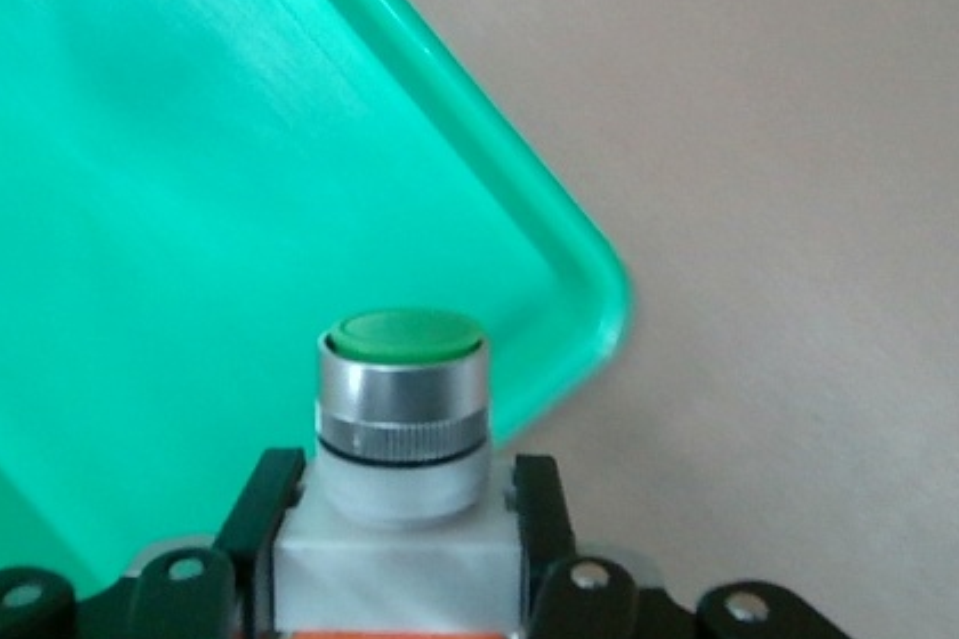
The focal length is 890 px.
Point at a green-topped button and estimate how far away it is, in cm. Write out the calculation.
Location: (398, 336)
Edges: (329, 336), (482, 336)
Span in the image = 482 − 329 = 153 px
Physical span ≈ 2.5 cm
Distance = focal length × physical span ÷ span in the image = 890 × 2.5 ÷ 153 = 14.5 cm
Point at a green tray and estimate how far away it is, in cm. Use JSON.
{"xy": [94, 124], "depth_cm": 31.8}
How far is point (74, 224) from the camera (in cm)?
32.3
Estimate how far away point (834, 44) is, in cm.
30.6
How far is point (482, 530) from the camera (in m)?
0.132
